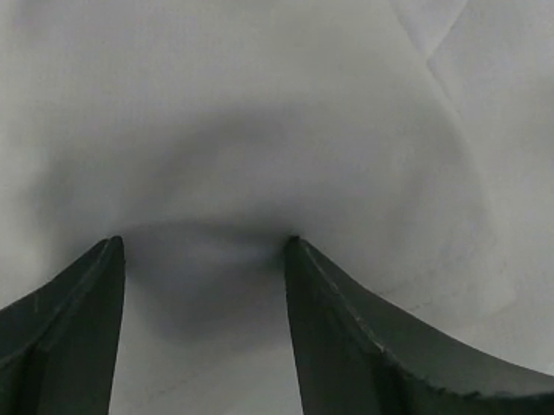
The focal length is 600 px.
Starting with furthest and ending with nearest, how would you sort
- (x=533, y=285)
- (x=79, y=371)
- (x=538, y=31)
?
1. (x=533, y=285)
2. (x=538, y=31)
3. (x=79, y=371)

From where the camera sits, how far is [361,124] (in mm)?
141

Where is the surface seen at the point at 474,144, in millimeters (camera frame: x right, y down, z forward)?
(46, -15, 144)

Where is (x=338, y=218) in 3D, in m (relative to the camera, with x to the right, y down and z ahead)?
(0.015, 0.003, 0.150)

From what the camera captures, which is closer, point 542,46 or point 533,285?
point 542,46

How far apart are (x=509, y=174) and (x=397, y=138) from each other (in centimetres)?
2.9

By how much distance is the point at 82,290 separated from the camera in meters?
0.10

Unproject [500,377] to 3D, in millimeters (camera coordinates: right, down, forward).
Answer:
(24, 19, 69)

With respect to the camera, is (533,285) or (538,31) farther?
(533,285)

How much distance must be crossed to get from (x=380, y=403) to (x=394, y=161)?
8.1 cm

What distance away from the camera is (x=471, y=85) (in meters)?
0.14

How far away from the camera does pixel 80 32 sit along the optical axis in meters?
0.13

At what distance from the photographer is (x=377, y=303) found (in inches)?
4.09

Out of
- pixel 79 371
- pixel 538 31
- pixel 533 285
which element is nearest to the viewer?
pixel 79 371

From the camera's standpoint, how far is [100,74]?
13.4 cm

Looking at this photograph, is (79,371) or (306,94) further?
(306,94)

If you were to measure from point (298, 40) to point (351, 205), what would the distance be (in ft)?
0.14

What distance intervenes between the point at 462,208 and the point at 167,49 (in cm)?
8.0

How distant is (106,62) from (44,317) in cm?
6.7

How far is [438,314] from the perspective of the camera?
0.526 ft

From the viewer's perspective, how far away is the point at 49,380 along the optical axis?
7.9 centimetres

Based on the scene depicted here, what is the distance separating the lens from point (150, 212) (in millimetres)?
148
